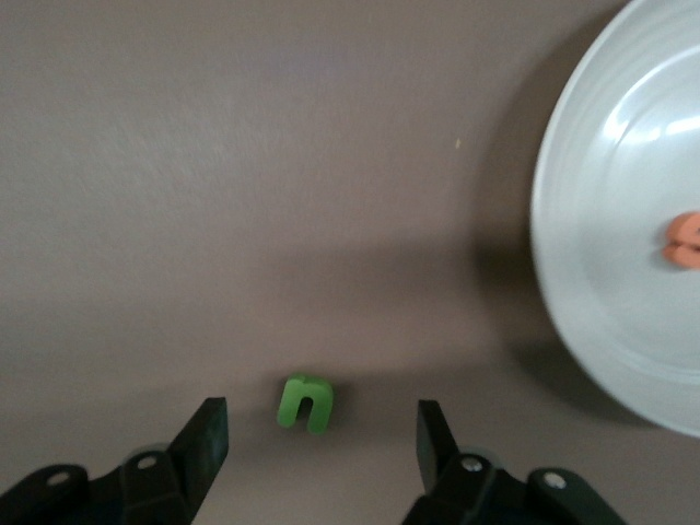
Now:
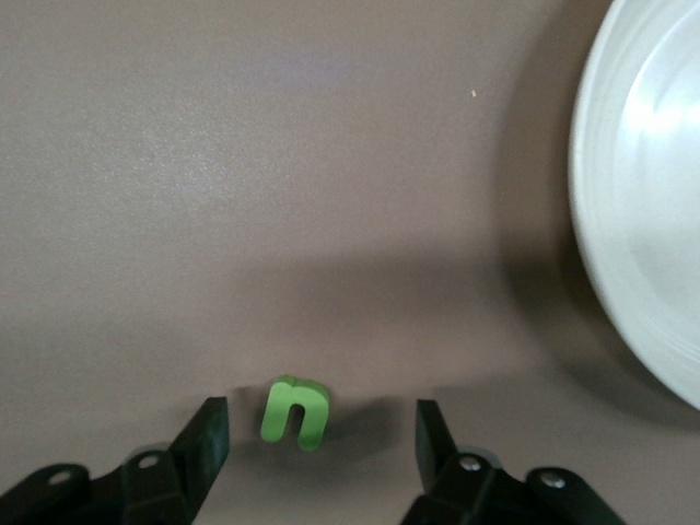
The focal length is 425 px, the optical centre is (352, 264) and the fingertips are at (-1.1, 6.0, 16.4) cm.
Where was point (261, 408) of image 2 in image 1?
[277, 398]
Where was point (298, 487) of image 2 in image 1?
[305, 463]
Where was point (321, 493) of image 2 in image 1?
[324, 469]
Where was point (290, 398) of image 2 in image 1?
[301, 392]
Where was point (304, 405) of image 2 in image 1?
[312, 398]
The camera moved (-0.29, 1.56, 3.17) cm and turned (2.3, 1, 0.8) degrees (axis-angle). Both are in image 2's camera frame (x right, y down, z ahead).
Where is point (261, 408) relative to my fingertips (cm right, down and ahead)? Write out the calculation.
Same point in image 1: (277, 398)
Lens distortion: small
Corrected for the turn = (277, 398) rotated by (-2.3, -1, -0.8) degrees = (270, 419)
Disparity in y = 419 − 408 = 11 px
Pixels from centre = 419 − 264 = 155 px
Depth = (focal length × move down − pixels from centre × move ahead) / disparity = (425 × 1.56 − 155 × 3.17) / 11 = (663 − 491.35) / 11 = 171.65 / 11 = 15.6 cm
Right of the camera = (x − centre x) × depth / focal length = (261 − 352) × 15.6 / 425 = -3.3 cm
Down from the camera = (y − centre y) × depth / focal length = (408 − 264) × 15.6 / 425 = 5.3 cm
From the fingertips = (right, down, depth) − fingertips = (-3.3, 5.3, 15.6) − (-1.1, 6.0, 16.4) = (-2.2, -0.7, -0.8) cm
If I closed now, would that point be between the fingertips? maybe
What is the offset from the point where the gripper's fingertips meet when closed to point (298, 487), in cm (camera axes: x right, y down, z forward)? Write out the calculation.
Same point in image 1: (305, 463)
Lens distortion: small
Corrected for the turn = (305, 463) rotated by (-2.3, -1, -0.8) degrees = (299, 485)
Disparity in y = 485 − 487 = -2 px, too small to triangulate
Depth by eye ≈ 16.8 cm
Right of the camera = (x − centre x) × depth / focal length = (298 − 352) × 16.8 / 425 = -2.1 cm
Down from the camera = (y − centre y) × depth / focal length = (487 − 264) × 16.8 / 425 = 8.8 cm
From the fingertips = (right, down, depth) − fingertips = (-2.1, 8.8, 16.8) − (-1.1, 6.0, 16.4) = (-1.0, 2.8, 0.4) cm
If I closed now, would that point be between the fingertips? no
